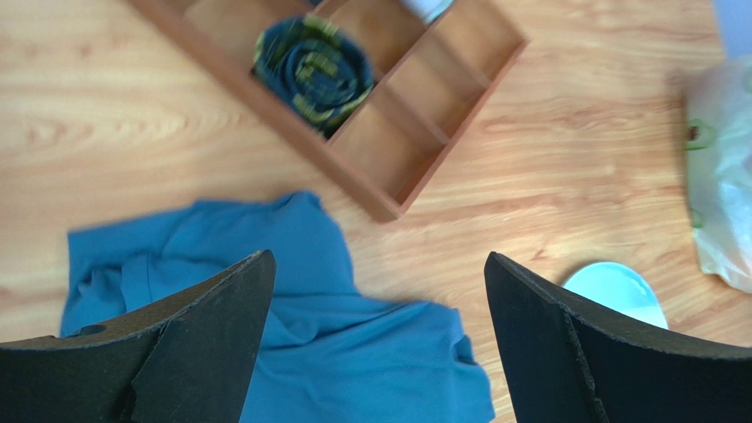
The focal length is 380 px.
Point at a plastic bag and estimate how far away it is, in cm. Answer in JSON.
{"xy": [719, 94], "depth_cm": 53.0}
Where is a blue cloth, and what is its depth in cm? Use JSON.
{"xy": [366, 362], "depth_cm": 31.2}
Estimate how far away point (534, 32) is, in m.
0.494
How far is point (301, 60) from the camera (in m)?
0.315
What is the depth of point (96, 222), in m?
0.289
